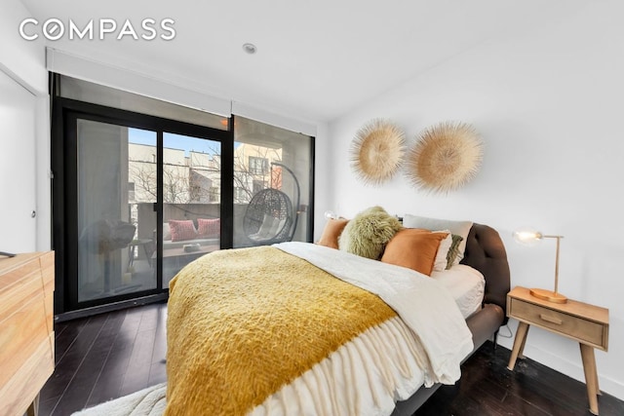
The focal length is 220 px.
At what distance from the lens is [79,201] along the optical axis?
2.14 metres

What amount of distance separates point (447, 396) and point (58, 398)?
228 cm

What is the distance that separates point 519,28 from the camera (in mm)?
1755

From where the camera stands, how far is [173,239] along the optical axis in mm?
2641

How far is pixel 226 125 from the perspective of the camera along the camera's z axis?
2.84 meters

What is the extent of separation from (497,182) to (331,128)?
2382 millimetres

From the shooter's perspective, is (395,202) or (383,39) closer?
(383,39)

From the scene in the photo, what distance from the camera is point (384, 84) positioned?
2.59 metres

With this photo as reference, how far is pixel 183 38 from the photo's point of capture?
75.2 inches

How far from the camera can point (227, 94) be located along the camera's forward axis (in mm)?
2711

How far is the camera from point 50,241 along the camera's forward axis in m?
1.97

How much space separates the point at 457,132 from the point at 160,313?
3395 mm

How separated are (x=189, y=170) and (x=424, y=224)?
265 centimetres

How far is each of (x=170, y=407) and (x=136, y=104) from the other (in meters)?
2.74

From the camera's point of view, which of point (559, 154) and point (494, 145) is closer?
point (559, 154)

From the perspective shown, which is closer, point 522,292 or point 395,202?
point 522,292

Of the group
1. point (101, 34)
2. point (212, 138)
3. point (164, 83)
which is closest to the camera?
point (101, 34)

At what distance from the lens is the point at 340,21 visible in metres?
1.73

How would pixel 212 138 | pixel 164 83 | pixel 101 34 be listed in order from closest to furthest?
pixel 101 34
pixel 164 83
pixel 212 138

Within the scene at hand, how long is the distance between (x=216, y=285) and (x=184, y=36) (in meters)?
2.06

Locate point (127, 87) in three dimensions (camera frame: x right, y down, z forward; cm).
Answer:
(-179, -117, 217)

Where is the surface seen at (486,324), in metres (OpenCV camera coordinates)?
(1.19, 0.80, 1.53)

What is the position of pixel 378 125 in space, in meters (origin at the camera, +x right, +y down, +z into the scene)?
(0.83, -1.03, 2.78)
